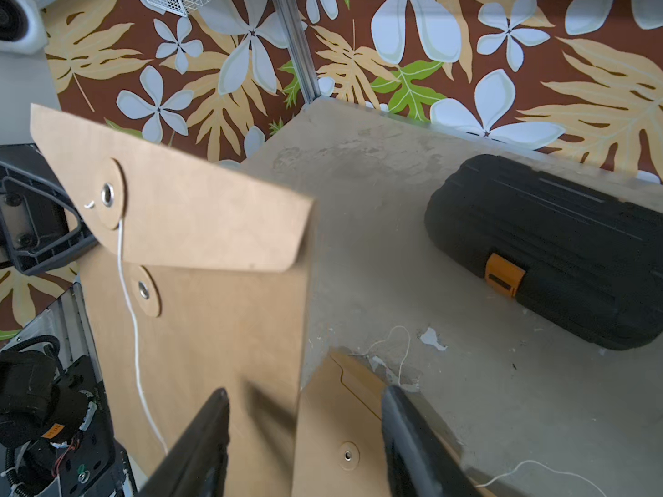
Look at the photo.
Q: Tell me the sideways distance I'd have to cover to line up with the orange latch at 504,274.
A: Right: 9 inches.
Q: What direction, left or right, puts the gripper in line with the black case at 614,262?
A: Right.
Q: In the approach direction, what's the distance between the fingertips and the orange latch at 504,274?
A: Around 9 inches.
Q: What forward advance puts the fingertips level with the black case at 614,262?
A: Around 8 inches.
